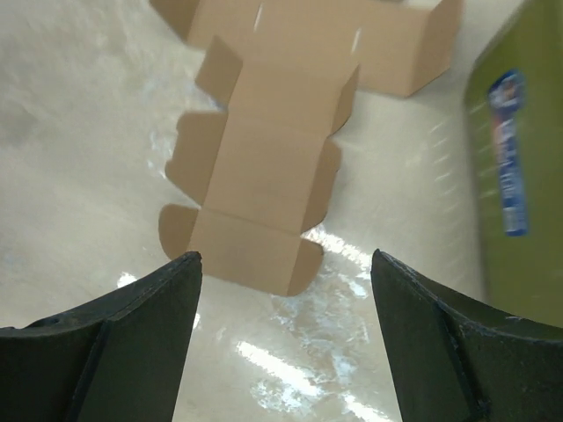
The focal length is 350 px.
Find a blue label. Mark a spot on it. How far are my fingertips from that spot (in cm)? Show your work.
Where the fingertips would meet: pixel (285, 258), depth ~ 14.9 cm
Blue label: pixel (507, 91), depth ~ 25.1 cm
Forward = object depth - fingertip depth = 25.1 - 14.9 = 10.2 cm
Right of the fingertips ~ 16.2 cm
Down from the fingertips ~ -10.9 cm
Straight-line distance = sqrt(forward**2 + right**2 + down**2) = sqrt(10.2**2 + 16.2**2 + (-10.9)**2) = 22.0 cm
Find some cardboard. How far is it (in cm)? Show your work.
Pixel: (259, 162)
Edge pixels: (230, 280), (276, 59)
Apparent size = sqrt((276 - 230)**2 + (280 - 59)**2) = 226 px
Physical size ~ 22.6 cm
Depth = focal length * physical size / apparent size = 350 * 22.6 / 226 = 35.0 cm
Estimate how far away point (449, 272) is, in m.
0.328
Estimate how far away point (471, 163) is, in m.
0.337
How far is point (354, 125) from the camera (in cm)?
34.4
